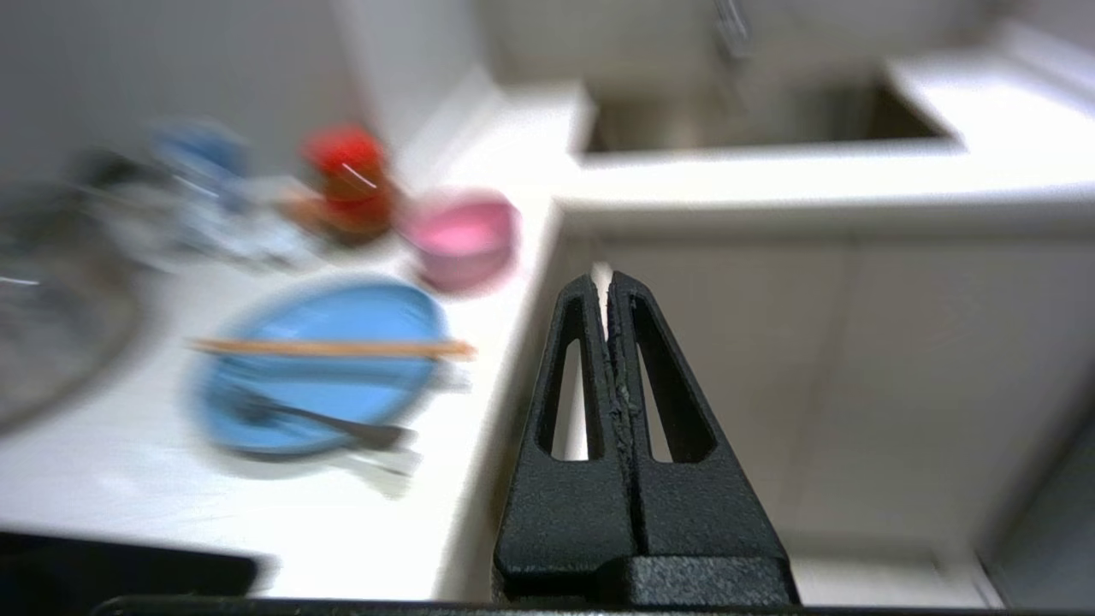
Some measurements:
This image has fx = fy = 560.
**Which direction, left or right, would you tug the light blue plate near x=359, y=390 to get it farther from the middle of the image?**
left

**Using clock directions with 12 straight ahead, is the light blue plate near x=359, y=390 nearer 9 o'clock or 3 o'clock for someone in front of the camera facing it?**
3 o'clock

